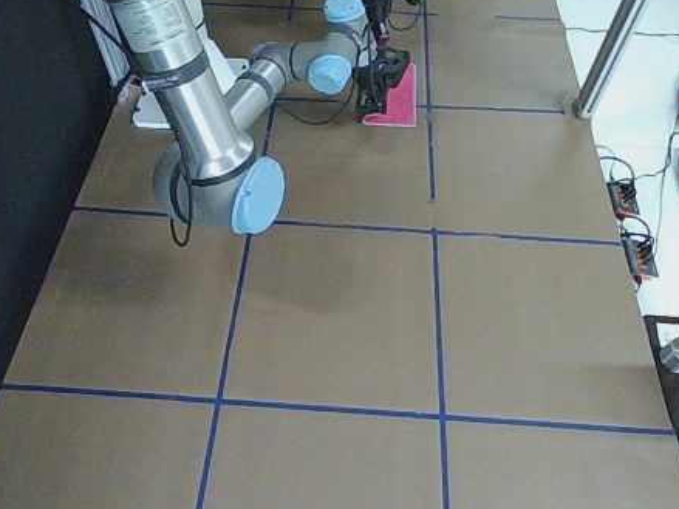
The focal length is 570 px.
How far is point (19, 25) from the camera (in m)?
1.13
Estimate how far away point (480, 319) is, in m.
1.12
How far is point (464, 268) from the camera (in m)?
1.18
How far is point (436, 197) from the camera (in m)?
1.30
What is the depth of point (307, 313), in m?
1.12
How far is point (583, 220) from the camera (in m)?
1.26
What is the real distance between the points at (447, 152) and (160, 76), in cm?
82.8
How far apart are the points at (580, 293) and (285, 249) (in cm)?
60.9
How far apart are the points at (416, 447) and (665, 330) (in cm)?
57.5
